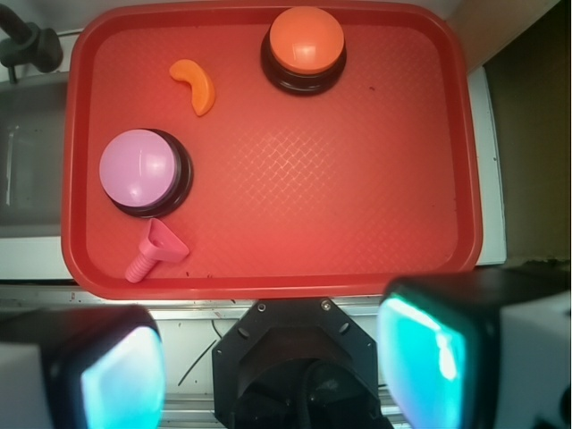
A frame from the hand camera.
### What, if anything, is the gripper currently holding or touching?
Nothing.

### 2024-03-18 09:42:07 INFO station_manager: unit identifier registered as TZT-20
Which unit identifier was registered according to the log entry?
The registered unit identifier is TZT-20.

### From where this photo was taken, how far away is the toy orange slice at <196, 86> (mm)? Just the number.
282

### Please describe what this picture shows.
The picture shows a red tray, viewed from above, holding two dome-shaped push buttons and two small plastic objects, with parts of a robotic gripper visible along the lower edge.

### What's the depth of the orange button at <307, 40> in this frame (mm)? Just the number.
264

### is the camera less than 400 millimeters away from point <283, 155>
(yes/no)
yes

